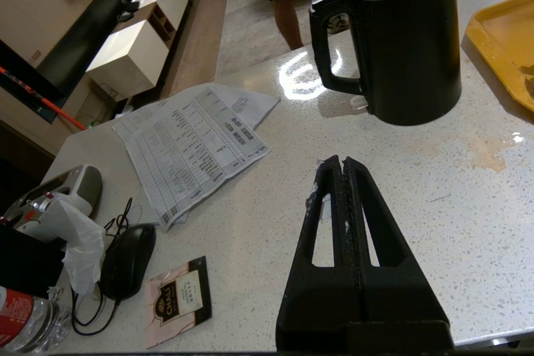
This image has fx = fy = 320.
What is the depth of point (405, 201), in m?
0.392
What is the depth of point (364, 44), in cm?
39.9
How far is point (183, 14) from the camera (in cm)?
313.4
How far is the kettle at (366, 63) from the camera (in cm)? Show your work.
Actual size ≈ 18.8 cm
Edge pixels: (315, 63), (460, 63)
Size in pixels = 460 - 315 = 145 px
Depth = focal length * actual size / size in pixels = 320 * 18.8 / 145 = 41.5 cm
